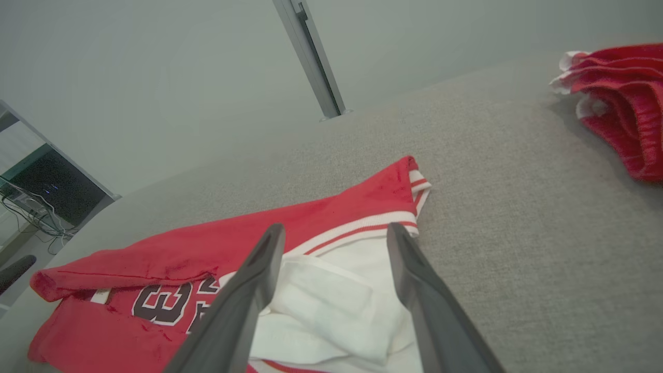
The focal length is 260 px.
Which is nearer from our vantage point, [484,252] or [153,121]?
[484,252]

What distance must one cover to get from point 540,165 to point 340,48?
1.888ft

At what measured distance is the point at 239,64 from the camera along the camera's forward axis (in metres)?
0.671

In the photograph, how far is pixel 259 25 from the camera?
604mm

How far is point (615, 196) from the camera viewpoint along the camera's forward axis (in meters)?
0.151

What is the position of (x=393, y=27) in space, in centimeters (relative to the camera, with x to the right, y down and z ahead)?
(14.7, -40.9, 57.6)

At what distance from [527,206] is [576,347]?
87 mm

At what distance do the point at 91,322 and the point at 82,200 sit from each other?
2.377 meters

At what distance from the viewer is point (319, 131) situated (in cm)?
38.1

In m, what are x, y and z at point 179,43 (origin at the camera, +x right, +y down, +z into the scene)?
(-0.386, -0.420, 0.646)

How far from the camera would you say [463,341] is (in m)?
0.061

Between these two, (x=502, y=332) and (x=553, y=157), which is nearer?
(x=502, y=332)

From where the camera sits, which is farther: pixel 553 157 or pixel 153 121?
pixel 153 121

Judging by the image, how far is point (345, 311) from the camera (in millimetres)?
134

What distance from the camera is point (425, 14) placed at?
21.73 inches

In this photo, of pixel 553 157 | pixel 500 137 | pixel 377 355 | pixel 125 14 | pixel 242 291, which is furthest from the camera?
pixel 125 14

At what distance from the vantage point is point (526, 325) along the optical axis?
0.127m

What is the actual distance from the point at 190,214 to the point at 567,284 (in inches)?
14.81

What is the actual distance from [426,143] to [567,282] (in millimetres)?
165

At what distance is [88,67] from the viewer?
704 millimetres

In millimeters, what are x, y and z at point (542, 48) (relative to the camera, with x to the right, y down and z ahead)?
(490, -362, 563)

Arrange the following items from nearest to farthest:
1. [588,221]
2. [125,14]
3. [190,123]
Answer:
[588,221] < [125,14] < [190,123]

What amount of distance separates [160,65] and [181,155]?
0.304 metres
